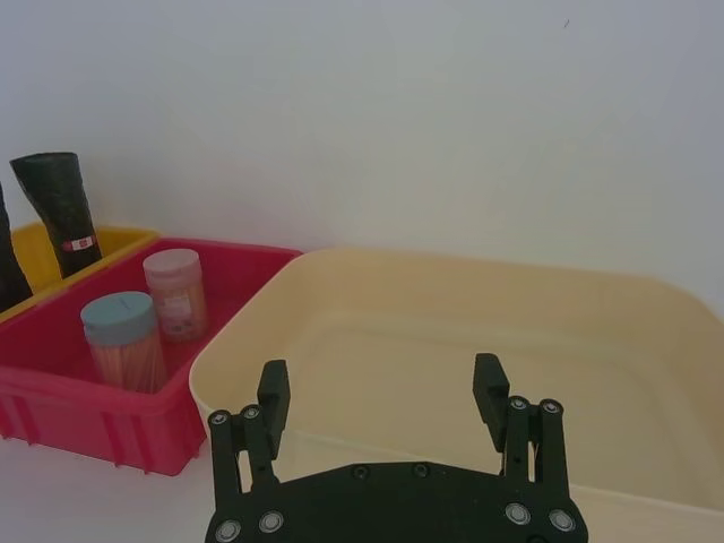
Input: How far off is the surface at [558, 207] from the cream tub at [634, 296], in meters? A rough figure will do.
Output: The estimated distance from the surface at [558, 207] to the cream tub at [634, 296] is 0.10 meters.
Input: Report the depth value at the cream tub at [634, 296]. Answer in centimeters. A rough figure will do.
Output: In this image, the depth of the cream tub at [634, 296] is roughly 37 centimeters.
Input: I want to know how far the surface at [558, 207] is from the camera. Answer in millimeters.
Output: From the viewpoint of this photo, the surface at [558, 207] is 382 millimeters away.
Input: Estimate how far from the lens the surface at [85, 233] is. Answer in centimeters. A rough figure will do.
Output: The camera sees the surface at [85, 233] at a depth of 47 centimeters.
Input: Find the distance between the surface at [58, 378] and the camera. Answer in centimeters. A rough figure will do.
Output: The camera sees the surface at [58, 378] at a depth of 28 centimeters.
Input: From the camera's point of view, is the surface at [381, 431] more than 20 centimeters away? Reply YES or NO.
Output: YES.
